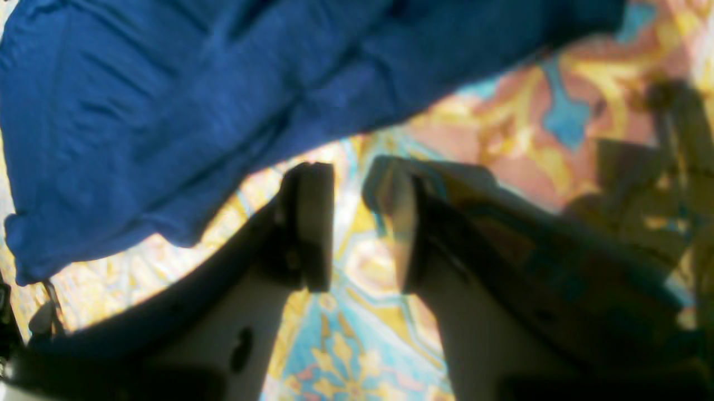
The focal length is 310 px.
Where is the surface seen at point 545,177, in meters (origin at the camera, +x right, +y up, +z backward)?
(0.066, 0.008, -0.107)

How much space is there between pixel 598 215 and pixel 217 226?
7.79 inches

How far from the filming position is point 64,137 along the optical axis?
0.292 m

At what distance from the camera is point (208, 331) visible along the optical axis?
5.6 centimetres

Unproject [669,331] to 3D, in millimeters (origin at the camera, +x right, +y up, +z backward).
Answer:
(102, -42, -98)

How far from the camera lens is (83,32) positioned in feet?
0.820

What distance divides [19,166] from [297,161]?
43.5cm

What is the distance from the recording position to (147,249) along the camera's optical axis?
9.67 inches

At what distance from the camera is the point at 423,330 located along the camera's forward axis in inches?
5.51

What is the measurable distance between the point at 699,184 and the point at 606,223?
0.083 feet

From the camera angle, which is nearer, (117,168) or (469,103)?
(469,103)

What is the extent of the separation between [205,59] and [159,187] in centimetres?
8.1

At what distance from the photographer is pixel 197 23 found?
183 mm

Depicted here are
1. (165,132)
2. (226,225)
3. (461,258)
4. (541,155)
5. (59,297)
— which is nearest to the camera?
(461,258)

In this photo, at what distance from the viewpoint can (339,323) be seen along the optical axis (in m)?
0.162

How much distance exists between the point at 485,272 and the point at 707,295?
84 mm

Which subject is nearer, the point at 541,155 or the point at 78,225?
the point at 541,155

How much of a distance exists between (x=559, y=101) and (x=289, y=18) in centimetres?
10.3

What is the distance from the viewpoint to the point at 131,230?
0.233m

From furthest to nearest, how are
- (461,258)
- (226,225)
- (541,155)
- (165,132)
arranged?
(226,225) → (165,132) → (541,155) → (461,258)

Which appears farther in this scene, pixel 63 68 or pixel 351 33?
pixel 63 68

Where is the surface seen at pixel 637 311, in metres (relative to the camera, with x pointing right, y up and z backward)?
(0.094, -0.037, -0.101)

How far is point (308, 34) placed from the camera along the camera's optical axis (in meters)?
0.120
